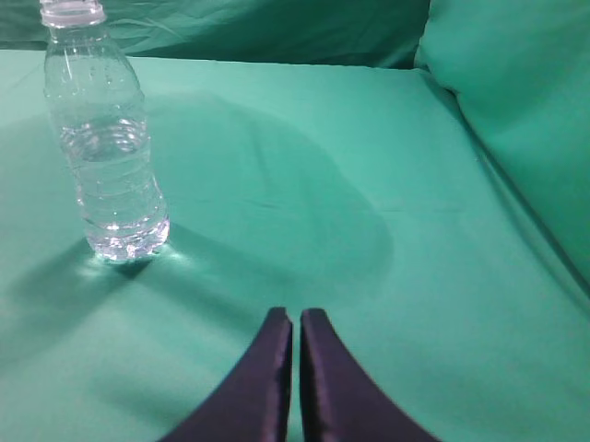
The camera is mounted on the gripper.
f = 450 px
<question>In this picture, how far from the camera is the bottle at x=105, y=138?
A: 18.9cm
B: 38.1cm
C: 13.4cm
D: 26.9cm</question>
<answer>D</answer>
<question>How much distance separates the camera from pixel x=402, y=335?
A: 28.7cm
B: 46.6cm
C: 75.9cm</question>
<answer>A</answer>
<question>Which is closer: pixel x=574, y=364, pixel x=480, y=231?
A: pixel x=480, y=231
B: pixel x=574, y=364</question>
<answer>B</answer>
